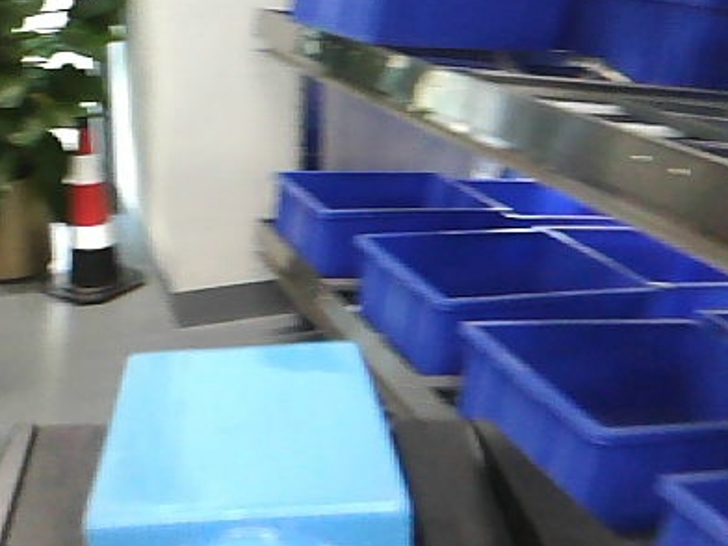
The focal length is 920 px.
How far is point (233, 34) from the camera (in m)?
2.263
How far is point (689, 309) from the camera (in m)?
1.746
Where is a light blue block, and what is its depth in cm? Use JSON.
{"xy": [242, 420], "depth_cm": 9.9}
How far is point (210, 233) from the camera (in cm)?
242.2
